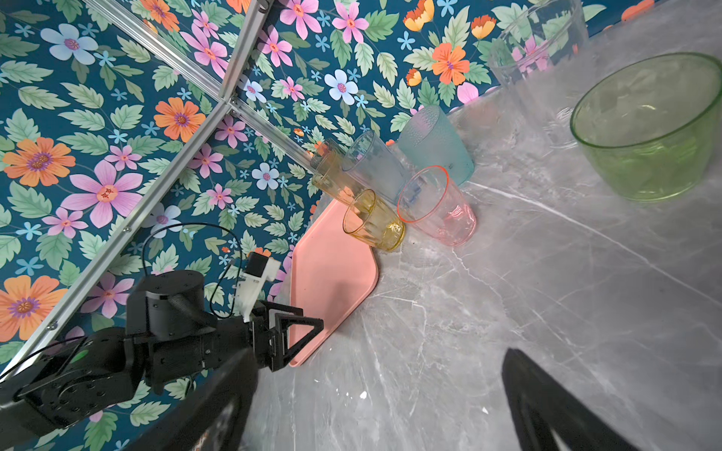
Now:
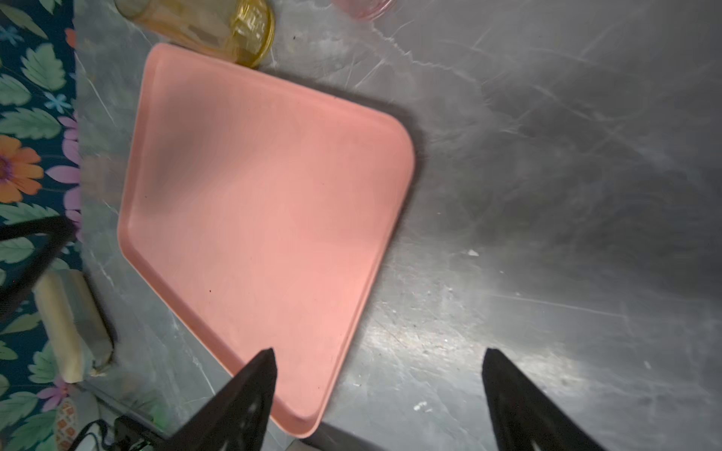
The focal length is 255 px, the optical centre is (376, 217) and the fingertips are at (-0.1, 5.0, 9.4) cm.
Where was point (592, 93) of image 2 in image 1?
[564, 325]
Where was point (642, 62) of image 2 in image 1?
[594, 316]
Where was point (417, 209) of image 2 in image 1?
[456, 365]
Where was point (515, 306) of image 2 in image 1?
out of view
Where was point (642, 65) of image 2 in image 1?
[594, 318]
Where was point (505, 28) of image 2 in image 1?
[520, 272]
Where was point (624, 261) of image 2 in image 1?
out of view
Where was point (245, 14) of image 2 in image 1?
[392, 229]
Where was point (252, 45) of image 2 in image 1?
[391, 241]
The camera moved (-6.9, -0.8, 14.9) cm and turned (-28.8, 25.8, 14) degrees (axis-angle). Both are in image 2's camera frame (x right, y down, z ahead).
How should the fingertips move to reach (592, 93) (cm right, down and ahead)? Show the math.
In image 1: (564, 325)
Lens distortion: small
Without the rotation = (564, 325) rotated by (28.8, -25.8, -14) degrees = (421, 158)
Parallax in x = 421 - 592 = -171 px
Pixels from centre = 421 - 376 = 45 px
Depth = (focal length × move right - pixels from centre × move ahead) / parallax = (255 × (-6.9) - 45 × 14.9) / (-171) = (-1759.5 - 670.5) / (-171) = -2430 / (-171) = 14.2 cm
Right of the camera ≈ 12.1 cm
Down from the camera ≈ -6.5 cm
Offset = (right, down, depth) - fingertips = (12.1, -6.5, 14.2) - (-0.1, 5.0, 9.4) = (12.2, -11.5, 4.8) cm
Between the fingers? no
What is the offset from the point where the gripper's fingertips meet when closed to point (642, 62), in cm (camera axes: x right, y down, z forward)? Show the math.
In image 1: (594, 316)
Lens distortion: small
Without the rotation = (594, 316) rotated by (28.8, -25.8, -14) degrees = (440, 145)
Parallax in x = 440 - 642 = -202 px
Pixels from centre = 440 - 376 = 64 px
Depth = (focal length × move right - pixels from centre × move ahead) / parallax = (255 × (-6.9) - 64 × 14.9) / (-202) = (-1759.5 - 953.6) / (-202) = -2713.1 / (-202) = 13.4 cm
Right of the camera ≈ 14.1 cm
Down from the camera ≈ -7.7 cm
Offset = (right, down, depth) - fingertips = (14.1, -7.7, 13.4) - (-0.1, 5.0, 9.4) = (14.2, -12.7, 4.0) cm
Between the fingers? no
